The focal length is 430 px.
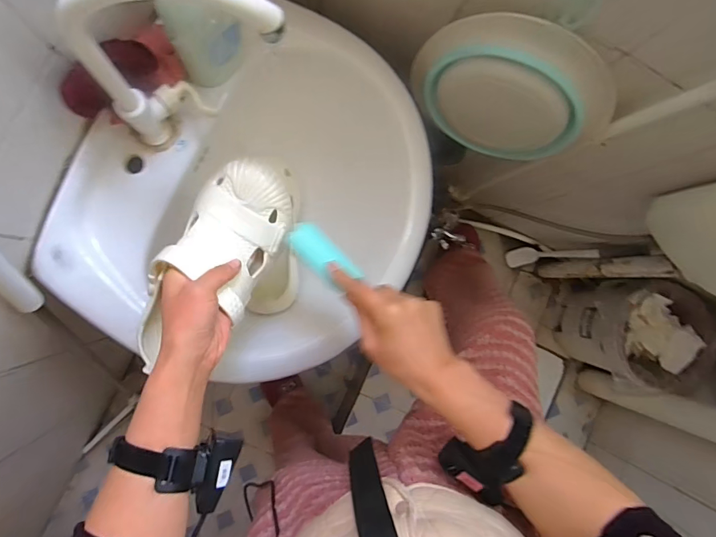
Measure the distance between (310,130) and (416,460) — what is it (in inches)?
19.33

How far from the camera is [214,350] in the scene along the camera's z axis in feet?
1.369

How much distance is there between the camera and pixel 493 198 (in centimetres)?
106.1

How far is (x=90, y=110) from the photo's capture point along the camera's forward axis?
452 millimetres

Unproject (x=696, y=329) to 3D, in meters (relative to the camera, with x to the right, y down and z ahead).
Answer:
(0.792, 0.144, 1.006)

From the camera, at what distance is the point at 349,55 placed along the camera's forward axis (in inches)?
24.52

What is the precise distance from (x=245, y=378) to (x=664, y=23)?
2.205 feet

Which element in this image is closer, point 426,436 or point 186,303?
point 186,303

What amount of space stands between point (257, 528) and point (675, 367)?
41.43 inches

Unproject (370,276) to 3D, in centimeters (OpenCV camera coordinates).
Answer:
(1.8, 1.2, 64.2)

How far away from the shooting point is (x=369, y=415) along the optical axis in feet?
3.850

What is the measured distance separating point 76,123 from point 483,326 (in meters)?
0.641

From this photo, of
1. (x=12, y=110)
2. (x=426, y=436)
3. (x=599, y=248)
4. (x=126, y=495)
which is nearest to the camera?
(x=126, y=495)

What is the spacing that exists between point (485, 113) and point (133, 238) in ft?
1.747

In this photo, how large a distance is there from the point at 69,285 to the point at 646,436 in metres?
1.266

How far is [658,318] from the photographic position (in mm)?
1019

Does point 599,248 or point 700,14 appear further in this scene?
point 599,248

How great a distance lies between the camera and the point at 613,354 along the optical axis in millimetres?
1012

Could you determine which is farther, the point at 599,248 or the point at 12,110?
the point at 599,248

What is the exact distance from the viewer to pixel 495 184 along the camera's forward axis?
1035 mm

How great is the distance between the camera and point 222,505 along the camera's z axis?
121.6 centimetres

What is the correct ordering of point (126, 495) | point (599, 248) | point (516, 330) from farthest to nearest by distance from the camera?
point (599, 248) → point (516, 330) → point (126, 495)

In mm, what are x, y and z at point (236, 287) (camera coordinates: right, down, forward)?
(-131, 21, 462)
